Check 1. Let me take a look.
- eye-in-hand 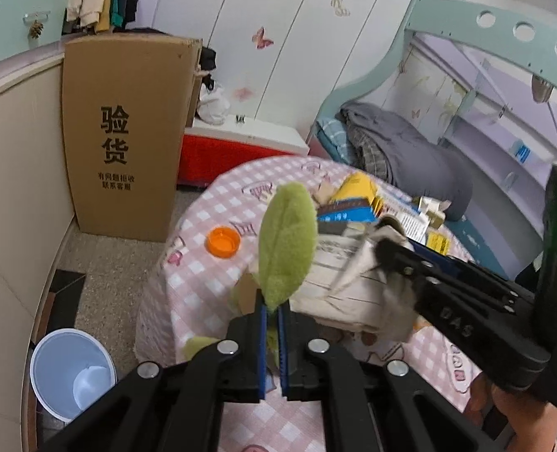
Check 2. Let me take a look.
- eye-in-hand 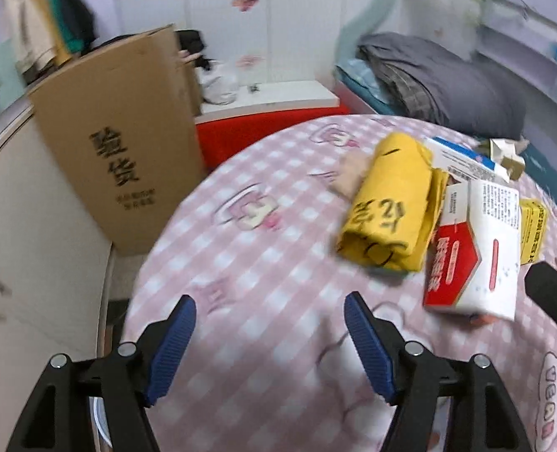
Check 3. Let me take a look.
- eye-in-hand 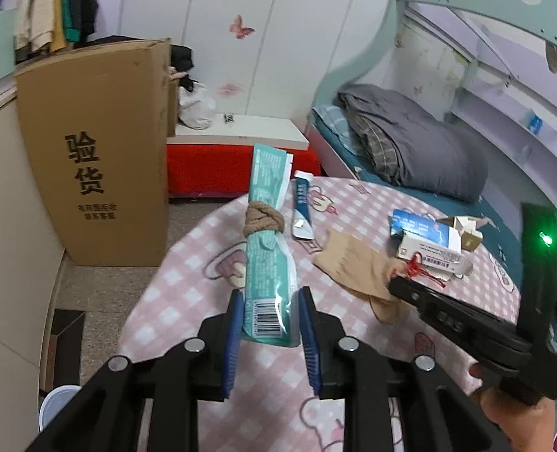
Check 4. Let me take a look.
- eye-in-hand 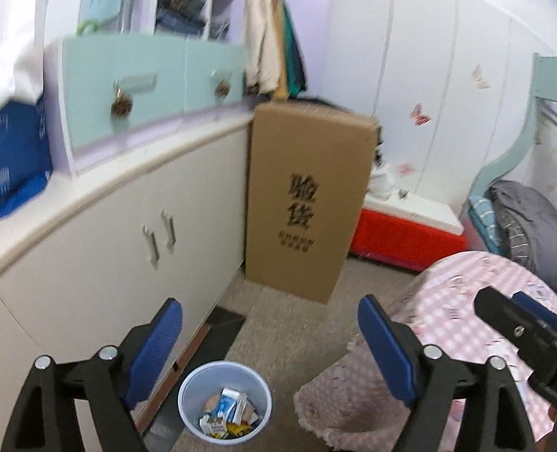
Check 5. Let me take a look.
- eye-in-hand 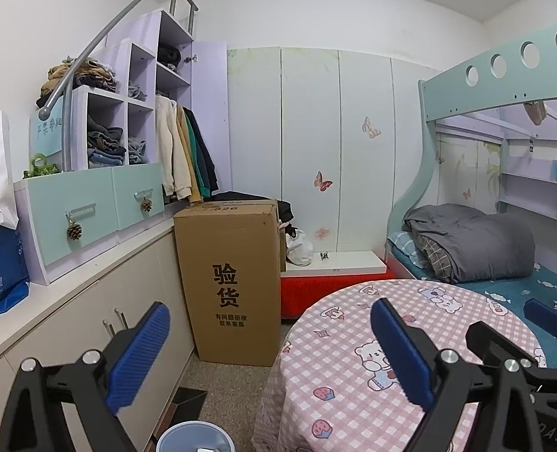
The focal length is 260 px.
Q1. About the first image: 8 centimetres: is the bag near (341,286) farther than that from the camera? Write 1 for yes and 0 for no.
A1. 1

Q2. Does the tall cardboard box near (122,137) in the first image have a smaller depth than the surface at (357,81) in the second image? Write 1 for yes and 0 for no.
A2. 1

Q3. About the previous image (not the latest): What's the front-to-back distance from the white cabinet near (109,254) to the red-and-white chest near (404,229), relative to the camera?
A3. 84.1 centimetres

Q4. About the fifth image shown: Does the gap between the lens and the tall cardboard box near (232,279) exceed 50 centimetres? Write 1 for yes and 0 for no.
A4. 1

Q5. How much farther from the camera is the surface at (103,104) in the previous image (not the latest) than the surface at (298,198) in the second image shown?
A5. 17.7 centimetres

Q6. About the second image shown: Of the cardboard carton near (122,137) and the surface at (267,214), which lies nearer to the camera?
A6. The surface at (267,214)

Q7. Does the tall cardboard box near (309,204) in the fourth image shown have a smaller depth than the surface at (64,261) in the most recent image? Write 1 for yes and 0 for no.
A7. 0

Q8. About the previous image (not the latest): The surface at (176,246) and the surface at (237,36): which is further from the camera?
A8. The surface at (237,36)

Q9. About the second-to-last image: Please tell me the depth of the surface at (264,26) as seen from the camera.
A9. 78.4 centimetres

